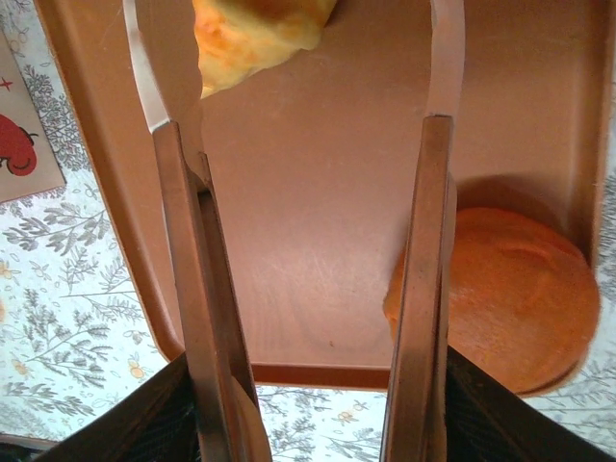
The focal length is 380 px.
[INFO] the bun at (520, 298) depth (centimeters): 15
[INFO] point (16, 159) → the tray at (318, 241) length (centimeters): 19
[INFO] more distant of the striped croissant at (255, 29) / the tray at (318, 241): tray
[INFO] the bag at (24, 135) depth from viewpoint (centimeters): 23
